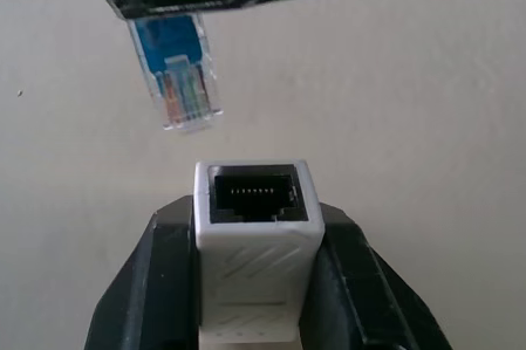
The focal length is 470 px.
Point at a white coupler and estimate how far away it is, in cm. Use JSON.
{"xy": [253, 255], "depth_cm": 7.6}
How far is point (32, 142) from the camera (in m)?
0.13
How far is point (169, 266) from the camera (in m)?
0.07
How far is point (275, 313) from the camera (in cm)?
8.5
